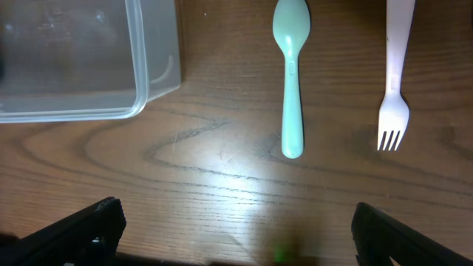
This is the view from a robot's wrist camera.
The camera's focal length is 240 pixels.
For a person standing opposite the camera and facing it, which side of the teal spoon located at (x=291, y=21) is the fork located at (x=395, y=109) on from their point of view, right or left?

left

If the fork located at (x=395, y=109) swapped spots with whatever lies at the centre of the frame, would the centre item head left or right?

right

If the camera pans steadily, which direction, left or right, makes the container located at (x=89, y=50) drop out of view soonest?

right

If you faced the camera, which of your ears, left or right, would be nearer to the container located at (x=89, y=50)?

right

